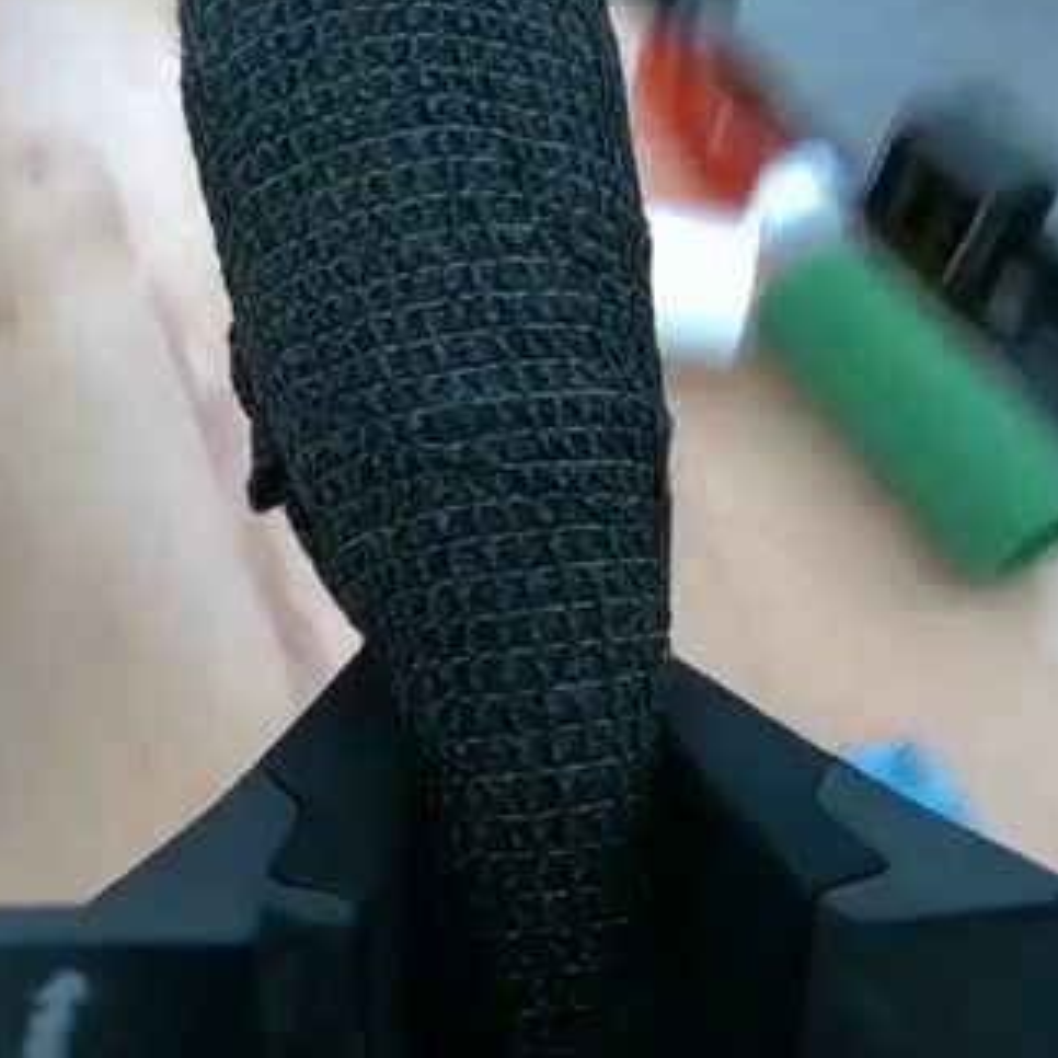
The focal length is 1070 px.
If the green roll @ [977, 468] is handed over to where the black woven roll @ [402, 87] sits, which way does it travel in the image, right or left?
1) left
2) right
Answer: 1) left
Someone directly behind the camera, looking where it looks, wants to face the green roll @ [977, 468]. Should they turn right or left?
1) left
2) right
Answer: 2) right
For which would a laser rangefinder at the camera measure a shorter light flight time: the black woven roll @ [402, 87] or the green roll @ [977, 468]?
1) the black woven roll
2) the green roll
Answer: 1) the black woven roll
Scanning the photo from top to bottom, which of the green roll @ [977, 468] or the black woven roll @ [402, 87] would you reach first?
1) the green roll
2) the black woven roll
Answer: 2) the black woven roll
